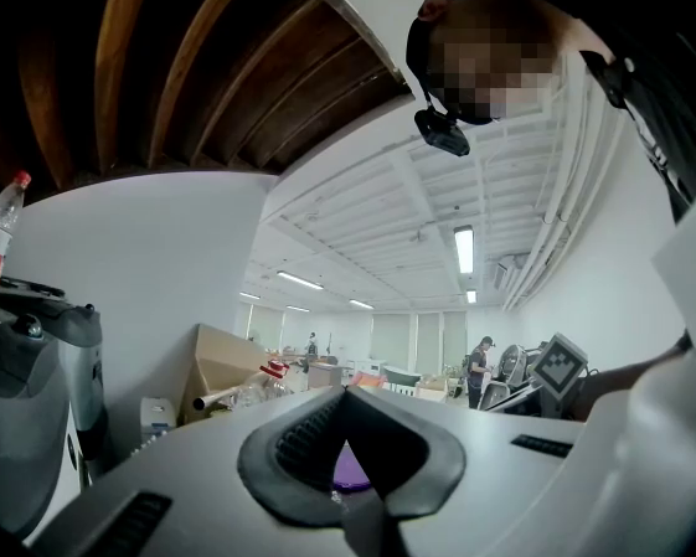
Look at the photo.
What depth would a depth sensor at the camera report for the point at (220,335)?
A. 0.7 feet
B. 3.5 feet
C. 1.6 feet
D. 7.7 feet
Answer: B
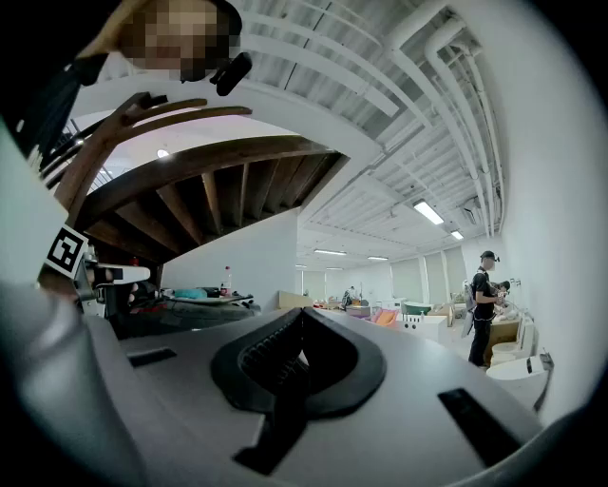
What depth would a depth sensor at the camera report for the point at (365,271)?
A. 8.9 feet
B. 19.4 feet
C. 13.1 feet
Answer: B
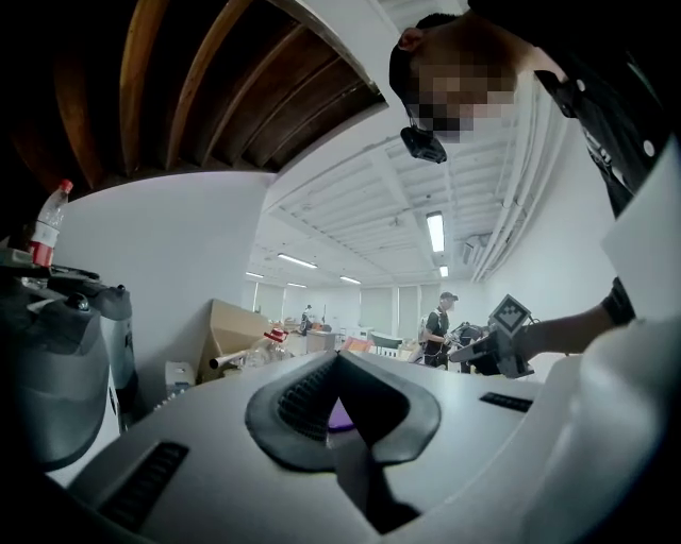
What depth would a depth sensor at the camera report for the point at (362,262)?
A. 14.0 feet
B. 31.6 feet
C. 21.0 feet
Answer: A
